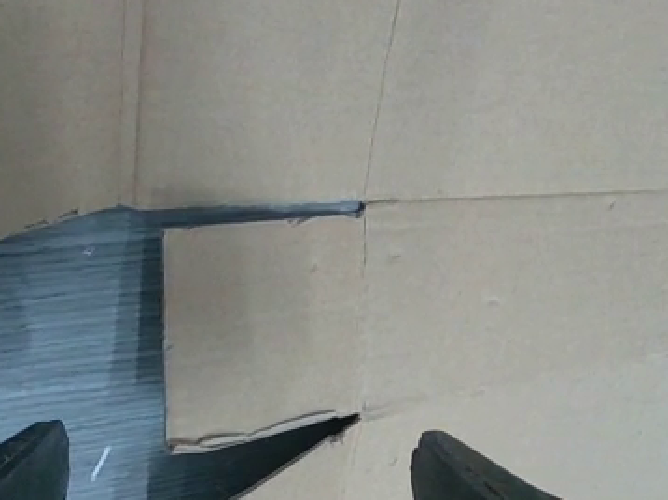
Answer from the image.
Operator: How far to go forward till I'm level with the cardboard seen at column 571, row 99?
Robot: Approximately 9.8 centimeters.
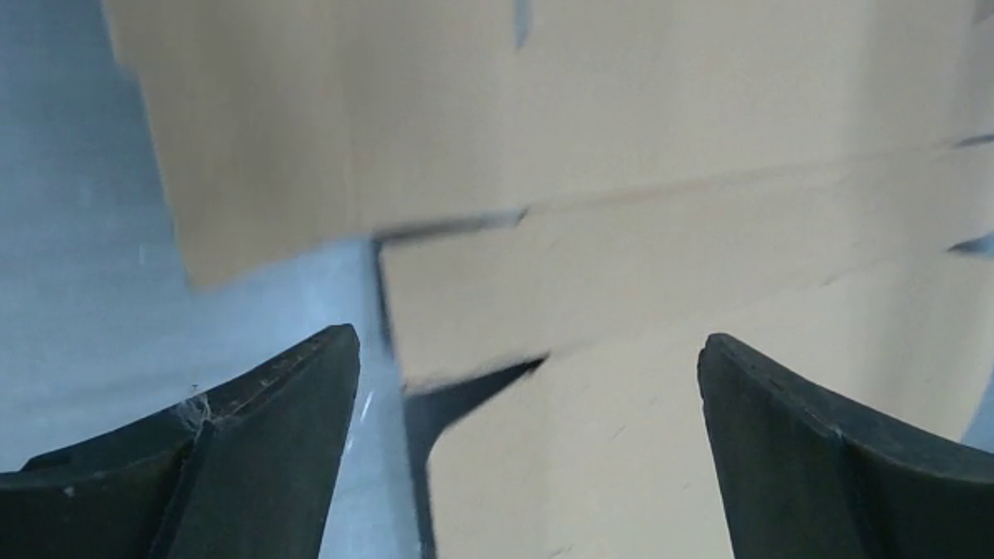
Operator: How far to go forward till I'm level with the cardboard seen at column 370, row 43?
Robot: Approximately 10.3 centimeters.
